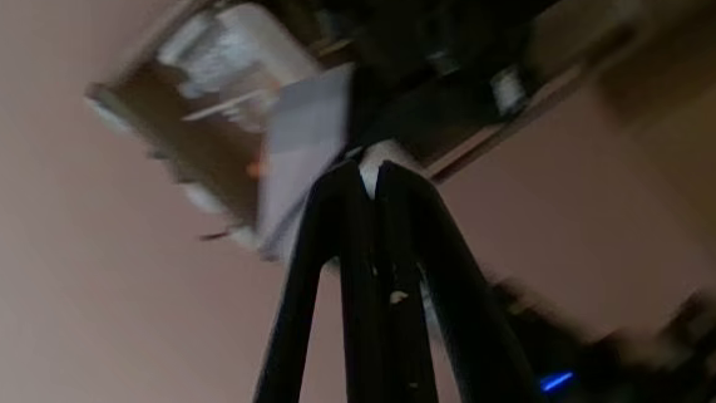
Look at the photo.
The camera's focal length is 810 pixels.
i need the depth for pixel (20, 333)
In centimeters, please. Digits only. 168
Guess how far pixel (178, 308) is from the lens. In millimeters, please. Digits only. 1672
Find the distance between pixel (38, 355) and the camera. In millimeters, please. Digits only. 1710
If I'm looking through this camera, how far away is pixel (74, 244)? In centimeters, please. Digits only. 158
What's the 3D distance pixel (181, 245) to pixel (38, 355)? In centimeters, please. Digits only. 44
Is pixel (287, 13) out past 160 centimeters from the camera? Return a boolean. False
